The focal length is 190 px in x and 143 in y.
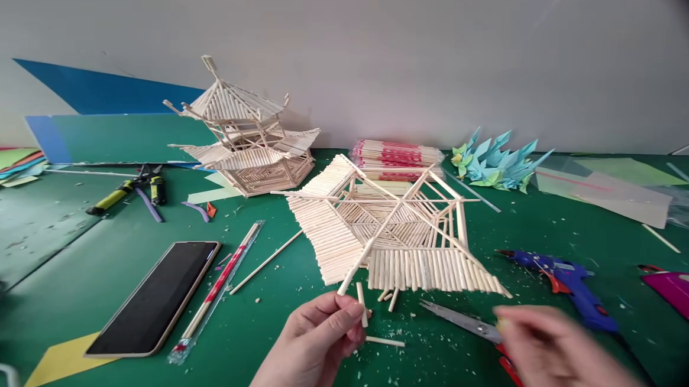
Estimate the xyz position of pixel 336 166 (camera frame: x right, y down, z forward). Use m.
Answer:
(-0.013, -0.064, 0.325)

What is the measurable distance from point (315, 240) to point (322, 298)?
7.0cm

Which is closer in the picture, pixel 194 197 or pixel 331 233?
pixel 331 233

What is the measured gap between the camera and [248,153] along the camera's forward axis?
35.2cm

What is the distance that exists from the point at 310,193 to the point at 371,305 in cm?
22.3

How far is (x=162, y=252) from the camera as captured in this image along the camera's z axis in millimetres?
330

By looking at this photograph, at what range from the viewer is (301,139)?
0.399 m

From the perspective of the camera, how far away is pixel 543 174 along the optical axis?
0.478 m

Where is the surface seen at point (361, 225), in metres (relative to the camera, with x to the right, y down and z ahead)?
(0.032, 0.079, 0.357)

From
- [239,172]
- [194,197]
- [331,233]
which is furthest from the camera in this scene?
[239,172]

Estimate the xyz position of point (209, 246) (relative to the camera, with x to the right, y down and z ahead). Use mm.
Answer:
(-222, 116, 330)

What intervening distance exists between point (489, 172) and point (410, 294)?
0.387 m

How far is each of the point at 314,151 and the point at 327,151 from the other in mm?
39

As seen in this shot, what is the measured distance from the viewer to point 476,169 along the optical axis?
0.441 metres

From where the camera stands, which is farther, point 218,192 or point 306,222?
point 218,192

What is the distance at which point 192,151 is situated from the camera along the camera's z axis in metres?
0.362

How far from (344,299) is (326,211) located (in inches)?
4.72

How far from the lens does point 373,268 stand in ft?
0.643

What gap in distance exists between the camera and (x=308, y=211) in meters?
0.250

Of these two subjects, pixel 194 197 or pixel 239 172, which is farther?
pixel 239 172

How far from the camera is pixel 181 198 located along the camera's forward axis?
42.3 centimetres

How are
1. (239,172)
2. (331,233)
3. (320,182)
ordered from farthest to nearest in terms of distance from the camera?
(239,172) > (320,182) > (331,233)

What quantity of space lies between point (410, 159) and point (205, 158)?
427 mm
